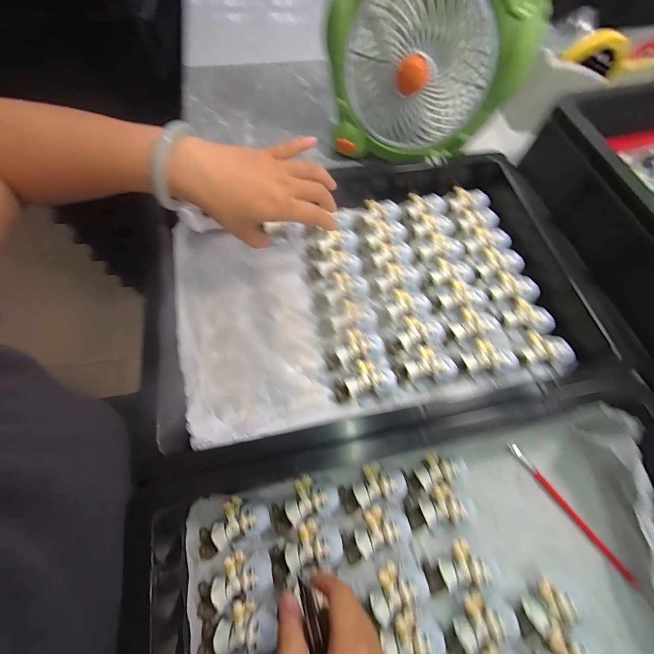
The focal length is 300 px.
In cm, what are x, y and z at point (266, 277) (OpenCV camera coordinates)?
(-7.2, -6.0, 36.5)

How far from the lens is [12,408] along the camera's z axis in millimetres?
182

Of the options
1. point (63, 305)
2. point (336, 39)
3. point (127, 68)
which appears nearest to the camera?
point (336, 39)

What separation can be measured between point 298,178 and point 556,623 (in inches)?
17.65

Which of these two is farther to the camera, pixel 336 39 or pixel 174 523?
pixel 336 39

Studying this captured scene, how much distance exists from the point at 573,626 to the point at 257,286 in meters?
0.430

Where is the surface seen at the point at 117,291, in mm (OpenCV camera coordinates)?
(-781, -133, 1134)

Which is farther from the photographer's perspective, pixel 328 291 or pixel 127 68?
pixel 127 68

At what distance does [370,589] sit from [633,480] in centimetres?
25.7

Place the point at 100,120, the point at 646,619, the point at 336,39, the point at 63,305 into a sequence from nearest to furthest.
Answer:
the point at 100,120, the point at 646,619, the point at 336,39, the point at 63,305

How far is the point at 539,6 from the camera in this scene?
1.028ft

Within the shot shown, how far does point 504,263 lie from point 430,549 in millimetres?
322

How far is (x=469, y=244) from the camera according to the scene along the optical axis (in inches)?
15.50

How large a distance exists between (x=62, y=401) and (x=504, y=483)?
39.9 cm

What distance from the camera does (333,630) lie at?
0.579 feet

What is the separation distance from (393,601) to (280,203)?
0.355 m

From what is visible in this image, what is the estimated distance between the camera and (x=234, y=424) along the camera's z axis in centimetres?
29.8

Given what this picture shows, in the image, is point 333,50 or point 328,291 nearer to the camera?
point 328,291

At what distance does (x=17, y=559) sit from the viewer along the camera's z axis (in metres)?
0.156

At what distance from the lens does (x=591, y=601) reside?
0.913 feet

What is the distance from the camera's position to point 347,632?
17.3 cm

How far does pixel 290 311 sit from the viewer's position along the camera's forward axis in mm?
358

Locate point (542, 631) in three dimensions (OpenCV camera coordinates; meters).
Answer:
(0.178, 0.252, 0.252)
